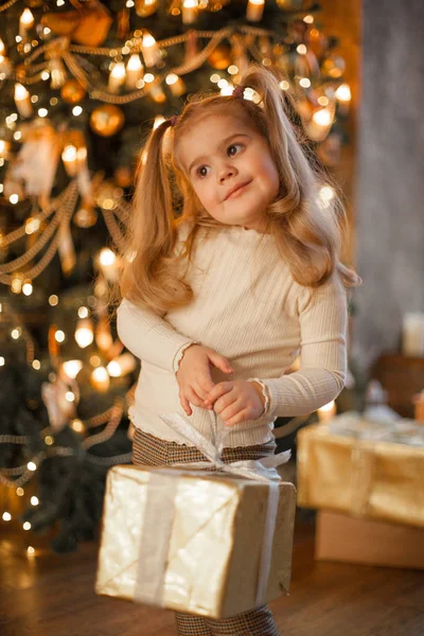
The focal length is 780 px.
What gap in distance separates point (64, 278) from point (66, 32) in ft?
2.50

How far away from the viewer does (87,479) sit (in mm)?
2410

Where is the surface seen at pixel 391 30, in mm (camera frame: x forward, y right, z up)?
(3281, 752, 1204)

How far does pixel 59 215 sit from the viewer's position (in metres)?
2.40

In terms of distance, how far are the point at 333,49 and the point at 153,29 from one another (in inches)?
30.3

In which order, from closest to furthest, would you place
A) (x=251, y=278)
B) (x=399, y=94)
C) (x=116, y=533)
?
(x=116, y=533), (x=251, y=278), (x=399, y=94)

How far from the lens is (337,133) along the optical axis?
2.85 metres

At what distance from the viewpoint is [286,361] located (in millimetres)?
1245

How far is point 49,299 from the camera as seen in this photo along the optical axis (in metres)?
2.49

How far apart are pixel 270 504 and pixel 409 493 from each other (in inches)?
53.4

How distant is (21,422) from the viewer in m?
2.41

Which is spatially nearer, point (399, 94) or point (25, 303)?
point (25, 303)

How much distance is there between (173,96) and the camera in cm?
231

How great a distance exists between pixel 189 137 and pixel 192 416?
0.43 metres

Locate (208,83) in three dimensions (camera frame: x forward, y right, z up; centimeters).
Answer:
(241, -1, 72)

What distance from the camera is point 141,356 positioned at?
1.24 m

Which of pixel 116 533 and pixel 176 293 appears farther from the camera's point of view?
pixel 176 293

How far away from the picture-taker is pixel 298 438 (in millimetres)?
2486

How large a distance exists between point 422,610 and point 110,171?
65.1 inches

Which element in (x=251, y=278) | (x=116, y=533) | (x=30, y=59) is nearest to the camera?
(x=116, y=533)

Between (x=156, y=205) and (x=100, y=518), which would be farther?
(x=100, y=518)

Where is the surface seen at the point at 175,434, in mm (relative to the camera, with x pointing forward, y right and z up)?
(1221, -57, -181)

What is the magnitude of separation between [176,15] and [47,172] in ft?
2.03
